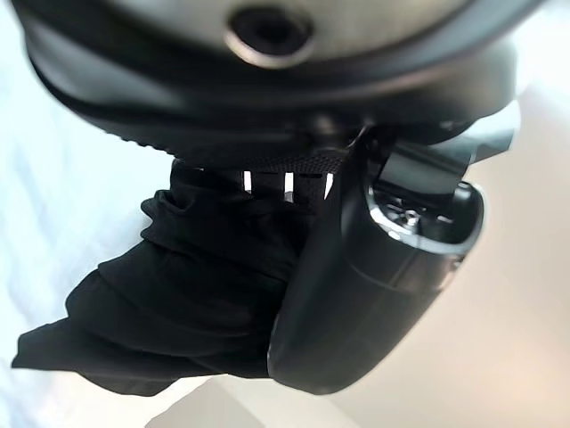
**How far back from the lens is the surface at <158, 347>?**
Around 11.0 cm.

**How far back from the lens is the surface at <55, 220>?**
Around 25.8 cm.

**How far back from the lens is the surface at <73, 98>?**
Around 5.5 cm.

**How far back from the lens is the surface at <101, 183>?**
Around 25.2 cm.

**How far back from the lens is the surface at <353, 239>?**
Around 6.2 cm.

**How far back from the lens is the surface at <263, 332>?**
Around 11.0 cm.

